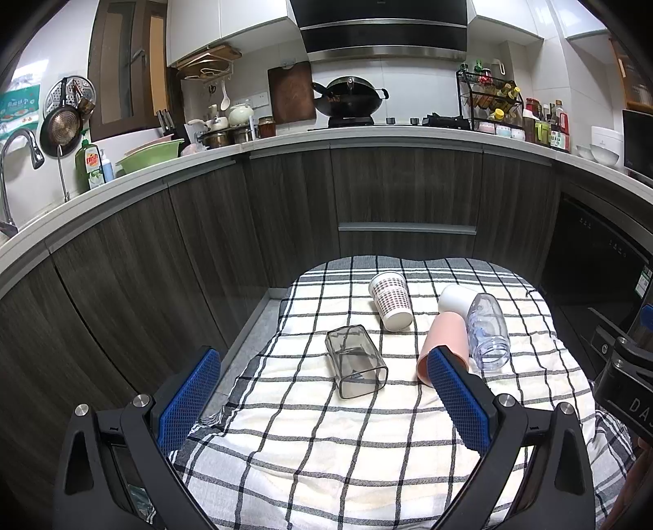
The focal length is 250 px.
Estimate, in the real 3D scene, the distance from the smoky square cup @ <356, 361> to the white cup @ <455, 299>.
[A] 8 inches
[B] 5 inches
A
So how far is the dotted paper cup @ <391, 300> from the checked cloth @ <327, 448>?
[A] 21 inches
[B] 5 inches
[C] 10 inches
C
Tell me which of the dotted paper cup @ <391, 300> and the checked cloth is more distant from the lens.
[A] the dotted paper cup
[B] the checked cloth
A
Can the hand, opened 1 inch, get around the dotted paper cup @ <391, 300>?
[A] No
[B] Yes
A
